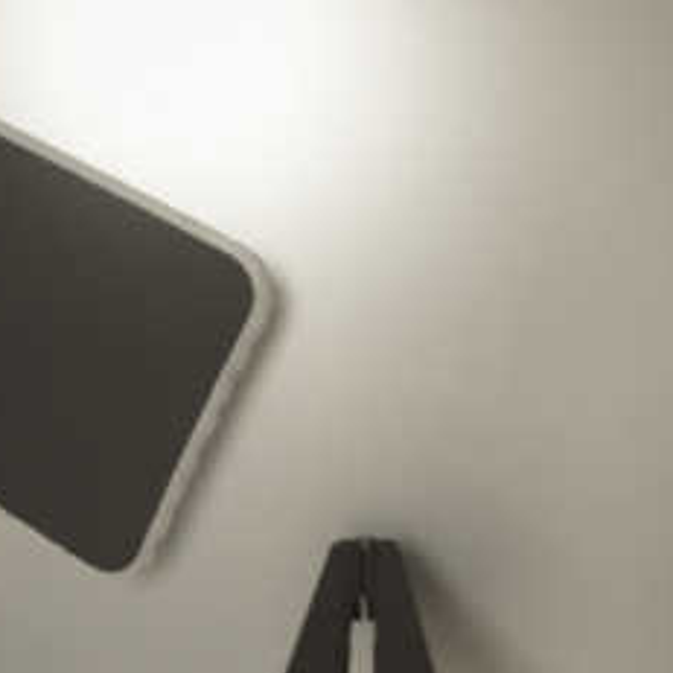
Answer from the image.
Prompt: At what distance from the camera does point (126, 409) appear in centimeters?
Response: around 14.6 cm

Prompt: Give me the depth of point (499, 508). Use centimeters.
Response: around 14.3 cm

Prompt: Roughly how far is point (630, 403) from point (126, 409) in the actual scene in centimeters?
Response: around 9.8 cm

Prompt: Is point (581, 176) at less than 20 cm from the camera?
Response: yes

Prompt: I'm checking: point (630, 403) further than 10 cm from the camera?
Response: yes

